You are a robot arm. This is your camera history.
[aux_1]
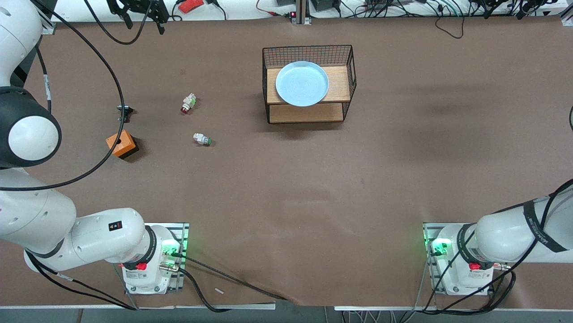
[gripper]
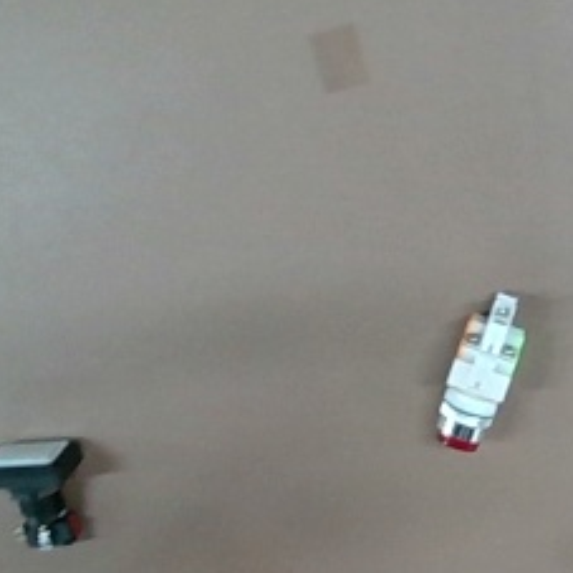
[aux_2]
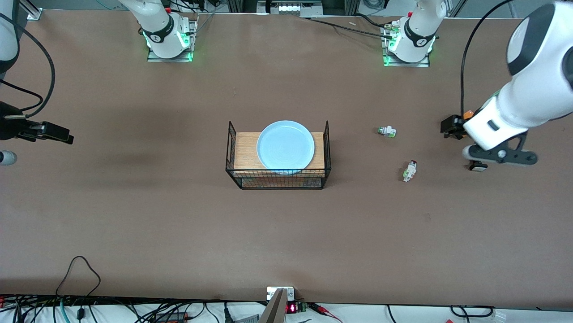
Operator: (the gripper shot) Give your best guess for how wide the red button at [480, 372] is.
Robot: Probably around 30 mm.
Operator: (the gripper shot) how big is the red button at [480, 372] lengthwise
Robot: Probably 82 mm.
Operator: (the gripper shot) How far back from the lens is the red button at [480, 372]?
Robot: It's 492 mm away.
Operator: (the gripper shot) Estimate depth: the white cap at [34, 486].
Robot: 534 mm from the camera.
